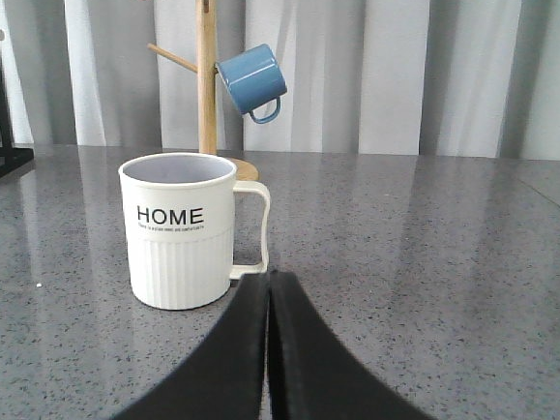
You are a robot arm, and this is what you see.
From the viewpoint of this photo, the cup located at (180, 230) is 0.301 metres away.
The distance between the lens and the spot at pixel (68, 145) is 0.724 metres.
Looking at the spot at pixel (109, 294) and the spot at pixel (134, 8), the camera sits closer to the spot at pixel (109, 294).
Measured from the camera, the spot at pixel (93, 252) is 0.407 metres away.
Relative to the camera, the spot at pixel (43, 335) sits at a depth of 0.301 metres.
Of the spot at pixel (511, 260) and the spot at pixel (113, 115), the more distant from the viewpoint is the spot at pixel (113, 115).
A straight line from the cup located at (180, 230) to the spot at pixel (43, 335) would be 0.108 metres long.
